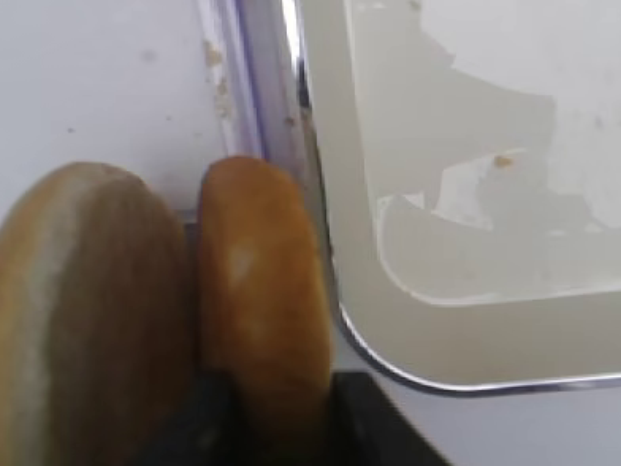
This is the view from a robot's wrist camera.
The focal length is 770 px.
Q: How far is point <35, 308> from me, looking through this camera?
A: about 0.112 m
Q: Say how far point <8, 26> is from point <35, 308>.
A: about 0.092 m
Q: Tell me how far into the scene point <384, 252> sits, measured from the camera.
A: about 0.190 m
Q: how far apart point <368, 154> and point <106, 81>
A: about 0.063 m
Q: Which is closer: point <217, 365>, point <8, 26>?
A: point <217, 365>
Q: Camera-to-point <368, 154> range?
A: about 0.181 m
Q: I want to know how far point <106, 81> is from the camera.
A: about 0.181 m
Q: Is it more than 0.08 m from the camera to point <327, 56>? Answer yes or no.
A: yes
